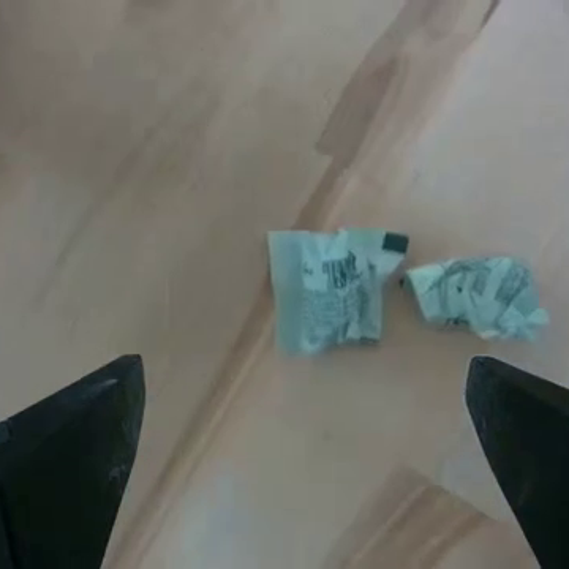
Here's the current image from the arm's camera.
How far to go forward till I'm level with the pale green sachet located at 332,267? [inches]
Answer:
1.9 in
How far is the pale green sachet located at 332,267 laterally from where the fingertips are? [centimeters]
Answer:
Right by 1.0 cm
